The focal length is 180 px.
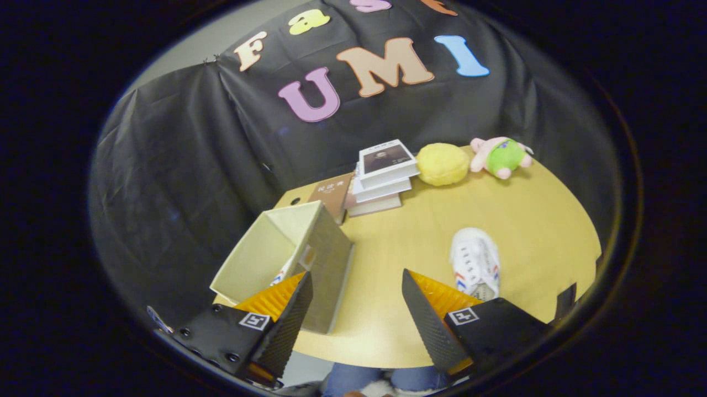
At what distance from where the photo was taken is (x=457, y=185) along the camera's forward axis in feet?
1.640

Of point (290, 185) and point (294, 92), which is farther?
point (290, 185)

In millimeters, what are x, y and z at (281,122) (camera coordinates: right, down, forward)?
(-452, -560, 886)

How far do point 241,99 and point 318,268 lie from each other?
1221 mm

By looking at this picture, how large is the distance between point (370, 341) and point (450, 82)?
3.504ft

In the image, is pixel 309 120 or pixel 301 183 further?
pixel 301 183

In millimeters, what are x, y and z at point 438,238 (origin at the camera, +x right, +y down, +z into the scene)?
(179, 85, 374)

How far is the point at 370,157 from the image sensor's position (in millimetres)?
628

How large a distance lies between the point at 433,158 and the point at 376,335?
0.520 m

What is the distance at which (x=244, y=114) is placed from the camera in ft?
2.727

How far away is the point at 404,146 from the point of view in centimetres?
60.6

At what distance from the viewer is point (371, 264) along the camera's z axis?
0.383 metres

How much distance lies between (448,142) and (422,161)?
17.33 inches

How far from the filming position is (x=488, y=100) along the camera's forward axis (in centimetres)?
54.7

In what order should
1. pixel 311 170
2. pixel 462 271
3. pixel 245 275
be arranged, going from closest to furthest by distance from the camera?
1. pixel 462 271
2. pixel 245 275
3. pixel 311 170

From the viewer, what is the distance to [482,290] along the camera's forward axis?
0.217 m

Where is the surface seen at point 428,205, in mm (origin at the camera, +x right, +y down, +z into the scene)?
(197, -1, 483)

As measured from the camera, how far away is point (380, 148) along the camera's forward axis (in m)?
0.683

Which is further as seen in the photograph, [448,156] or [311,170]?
[311,170]

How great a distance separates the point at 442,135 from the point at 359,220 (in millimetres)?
664

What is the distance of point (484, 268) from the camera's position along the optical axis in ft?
0.717

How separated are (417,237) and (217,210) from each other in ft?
3.051

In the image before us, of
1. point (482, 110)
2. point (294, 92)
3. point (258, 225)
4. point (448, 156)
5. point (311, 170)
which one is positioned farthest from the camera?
point (311, 170)
